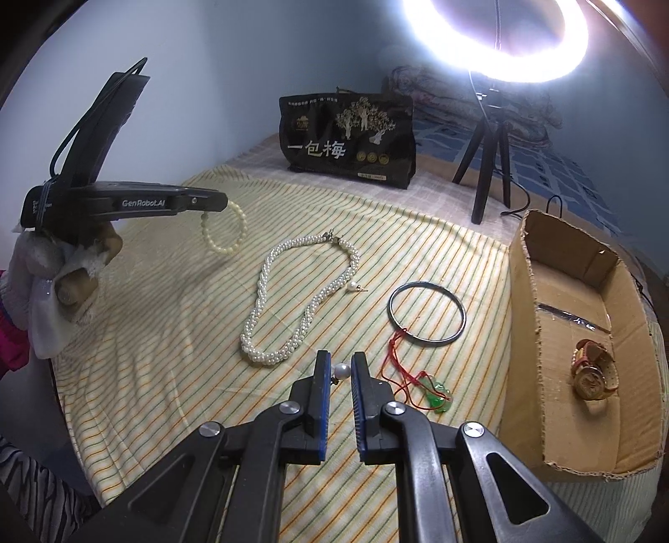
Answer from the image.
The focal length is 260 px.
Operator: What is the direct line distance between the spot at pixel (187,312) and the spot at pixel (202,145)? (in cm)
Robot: 44.2
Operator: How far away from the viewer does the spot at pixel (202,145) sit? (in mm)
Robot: 455
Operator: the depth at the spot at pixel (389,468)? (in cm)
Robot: 13.3
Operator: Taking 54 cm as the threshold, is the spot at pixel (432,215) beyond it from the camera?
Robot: No.
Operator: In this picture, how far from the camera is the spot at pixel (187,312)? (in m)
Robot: 0.228
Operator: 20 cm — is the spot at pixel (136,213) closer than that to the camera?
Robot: Yes.
